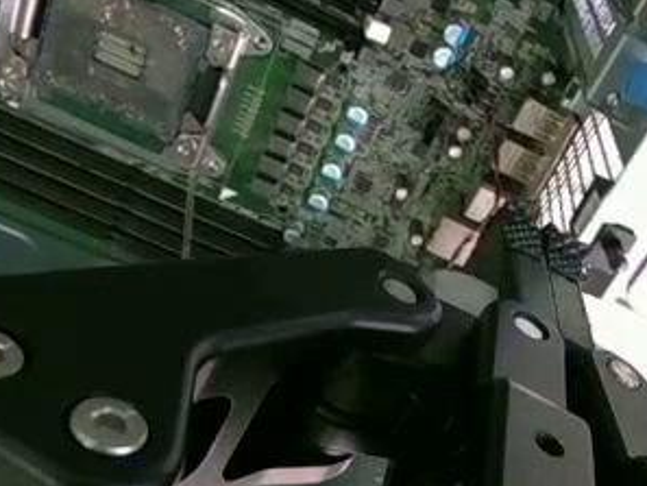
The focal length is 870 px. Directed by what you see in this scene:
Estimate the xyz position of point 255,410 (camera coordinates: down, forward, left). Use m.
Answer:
(0.021, 0.107, 0.008)

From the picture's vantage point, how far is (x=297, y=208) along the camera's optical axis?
37.2 centimetres

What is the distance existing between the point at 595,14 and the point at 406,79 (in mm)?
97

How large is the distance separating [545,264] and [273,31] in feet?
0.717

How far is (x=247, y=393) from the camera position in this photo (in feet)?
0.319

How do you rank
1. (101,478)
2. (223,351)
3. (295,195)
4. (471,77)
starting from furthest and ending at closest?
(295,195), (471,77), (223,351), (101,478)

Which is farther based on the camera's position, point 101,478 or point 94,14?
point 94,14

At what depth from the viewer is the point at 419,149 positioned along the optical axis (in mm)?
352

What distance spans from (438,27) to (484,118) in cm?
3.9

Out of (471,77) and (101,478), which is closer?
(101,478)

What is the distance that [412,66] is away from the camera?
0.337 metres

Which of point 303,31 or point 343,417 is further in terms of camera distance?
point 303,31

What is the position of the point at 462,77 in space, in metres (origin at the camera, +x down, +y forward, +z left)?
(-0.063, 0.336, -0.054)

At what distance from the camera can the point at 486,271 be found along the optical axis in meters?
0.148

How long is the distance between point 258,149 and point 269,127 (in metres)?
0.011

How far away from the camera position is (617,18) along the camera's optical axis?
227 millimetres

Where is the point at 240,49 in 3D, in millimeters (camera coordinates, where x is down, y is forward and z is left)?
(-72, 342, 30)

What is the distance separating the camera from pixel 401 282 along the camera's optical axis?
114 millimetres

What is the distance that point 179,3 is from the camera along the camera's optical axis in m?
0.342

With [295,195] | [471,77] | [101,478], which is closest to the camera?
[101,478]

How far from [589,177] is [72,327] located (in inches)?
8.17

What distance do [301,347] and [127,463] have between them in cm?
3.1

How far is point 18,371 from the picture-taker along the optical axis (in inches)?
3.08
